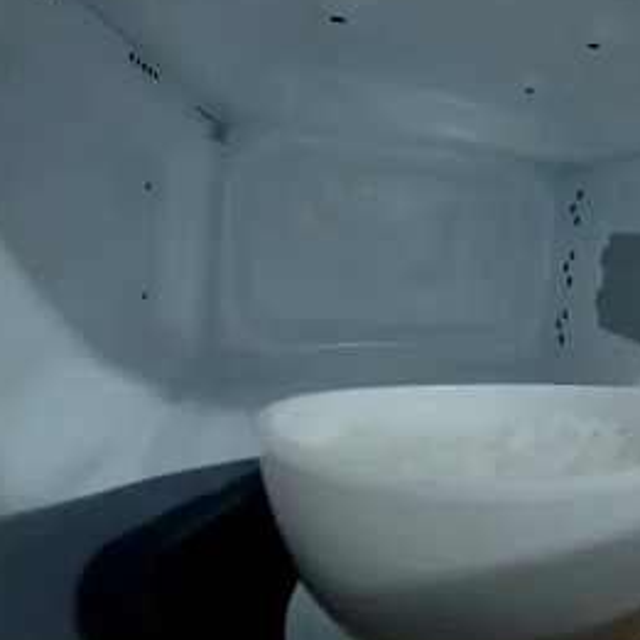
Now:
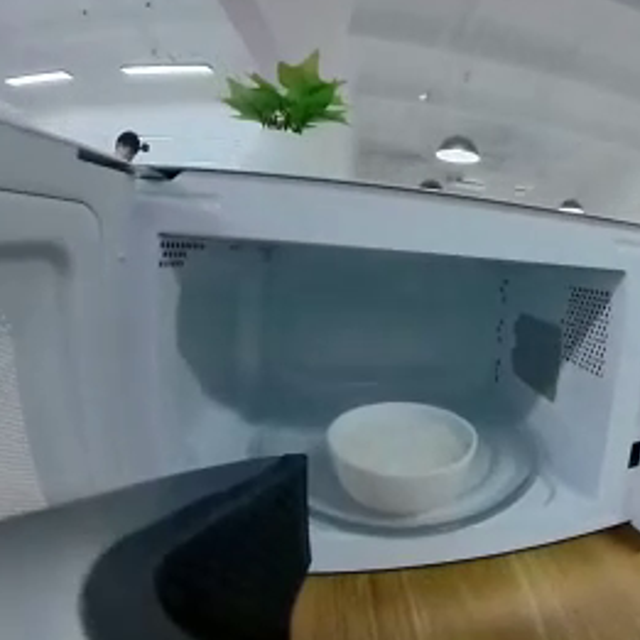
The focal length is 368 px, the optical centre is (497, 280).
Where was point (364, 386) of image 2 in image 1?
[359, 350]
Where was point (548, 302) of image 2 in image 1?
out of view
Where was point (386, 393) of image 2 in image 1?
[392, 365]
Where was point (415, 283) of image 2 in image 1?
[445, 193]
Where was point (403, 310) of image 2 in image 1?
[426, 233]
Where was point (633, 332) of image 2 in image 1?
out of view
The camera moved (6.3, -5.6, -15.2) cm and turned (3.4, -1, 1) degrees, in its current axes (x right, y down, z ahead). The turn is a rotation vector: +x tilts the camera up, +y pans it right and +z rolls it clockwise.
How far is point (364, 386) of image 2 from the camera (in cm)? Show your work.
Same point in image 1: (359, 350)
Lens distortion: too large to triangulate
Depth ~ 42.7 cm
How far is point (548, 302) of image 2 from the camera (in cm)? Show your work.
Same point in image 1: out of view, so can't triangulate
Depth ~ 35.3 cm
